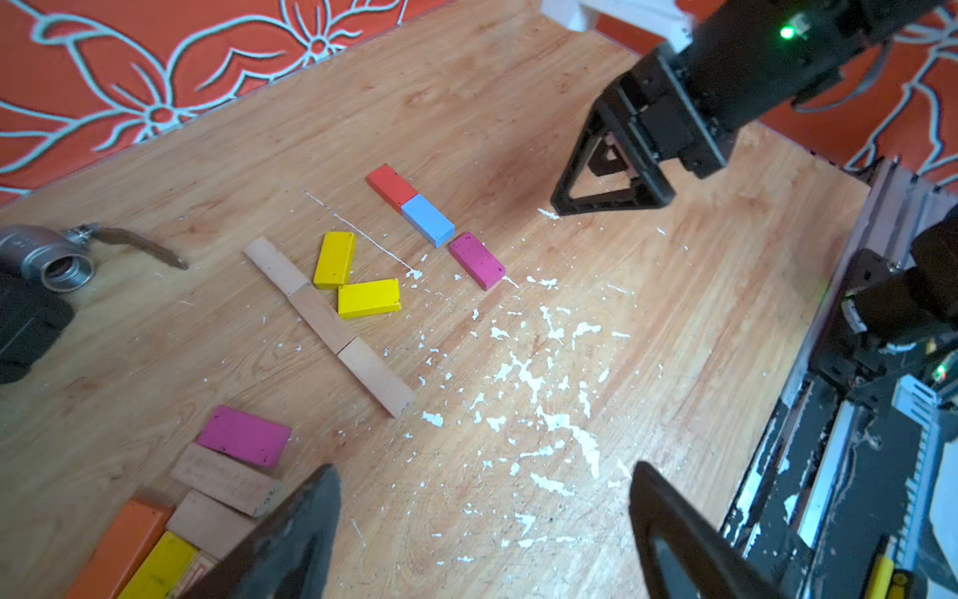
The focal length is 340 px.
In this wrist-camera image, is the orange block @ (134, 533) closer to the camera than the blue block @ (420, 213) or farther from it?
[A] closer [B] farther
[A]
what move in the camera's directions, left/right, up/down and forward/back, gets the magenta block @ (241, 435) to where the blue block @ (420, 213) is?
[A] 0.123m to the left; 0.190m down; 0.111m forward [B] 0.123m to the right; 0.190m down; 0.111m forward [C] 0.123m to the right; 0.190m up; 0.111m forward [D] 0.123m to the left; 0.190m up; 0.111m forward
[C]
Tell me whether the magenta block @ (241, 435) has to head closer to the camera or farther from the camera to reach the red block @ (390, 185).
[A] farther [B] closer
[A]
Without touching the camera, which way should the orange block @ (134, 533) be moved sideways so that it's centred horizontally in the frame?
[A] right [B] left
[A]
